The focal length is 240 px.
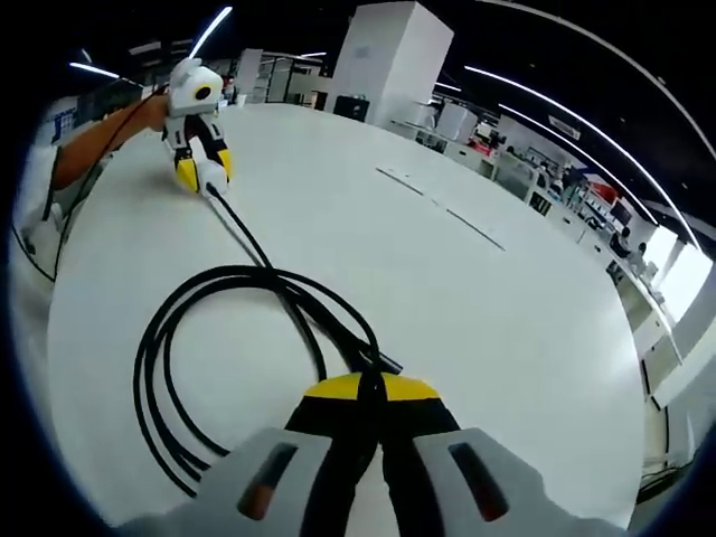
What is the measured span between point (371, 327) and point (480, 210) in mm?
396

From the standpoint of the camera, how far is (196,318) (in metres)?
0.13

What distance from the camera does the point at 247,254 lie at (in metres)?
0.19

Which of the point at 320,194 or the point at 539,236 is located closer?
the point at 320,194

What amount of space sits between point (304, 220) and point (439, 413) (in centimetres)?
22.8

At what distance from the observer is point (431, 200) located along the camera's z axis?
0.40 metres

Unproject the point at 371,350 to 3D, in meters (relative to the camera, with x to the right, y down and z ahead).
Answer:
(0.001, 0.050, 0.146)

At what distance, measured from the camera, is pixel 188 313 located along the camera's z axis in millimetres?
128

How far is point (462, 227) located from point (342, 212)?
19.1 centimetres

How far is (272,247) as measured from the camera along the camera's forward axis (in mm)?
201

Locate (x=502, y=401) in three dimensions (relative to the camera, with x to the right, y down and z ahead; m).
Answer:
(0.101, 0.099, 0.140)

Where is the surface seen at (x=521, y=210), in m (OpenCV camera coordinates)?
(0.472, -0.192, 0.612)

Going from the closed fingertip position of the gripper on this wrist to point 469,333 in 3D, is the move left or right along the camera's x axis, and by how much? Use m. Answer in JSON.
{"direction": "right", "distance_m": 0.073}

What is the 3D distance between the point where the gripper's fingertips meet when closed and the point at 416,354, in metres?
0.04

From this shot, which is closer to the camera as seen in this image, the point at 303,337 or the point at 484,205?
the point at 303,337

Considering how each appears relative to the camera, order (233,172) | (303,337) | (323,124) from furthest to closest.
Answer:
(323,124)
(233,172)
(303,337)

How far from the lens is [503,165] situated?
63.79 inches

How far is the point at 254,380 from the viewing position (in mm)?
114

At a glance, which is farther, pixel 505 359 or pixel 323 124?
pixel 323 124

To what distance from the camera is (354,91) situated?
2.41m

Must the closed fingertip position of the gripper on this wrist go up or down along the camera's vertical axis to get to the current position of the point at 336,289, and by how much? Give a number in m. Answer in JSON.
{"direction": "up", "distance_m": 0.042}

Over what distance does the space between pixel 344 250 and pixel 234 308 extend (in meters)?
0.12

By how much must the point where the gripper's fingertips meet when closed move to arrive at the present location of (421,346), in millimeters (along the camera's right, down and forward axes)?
(26, -1, 38)

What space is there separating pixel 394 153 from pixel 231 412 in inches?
27.62

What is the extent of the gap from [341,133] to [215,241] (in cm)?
69.1

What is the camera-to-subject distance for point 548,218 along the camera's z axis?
1617mm

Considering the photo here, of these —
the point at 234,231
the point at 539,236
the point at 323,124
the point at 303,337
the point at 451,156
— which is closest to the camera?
the point at 303,337
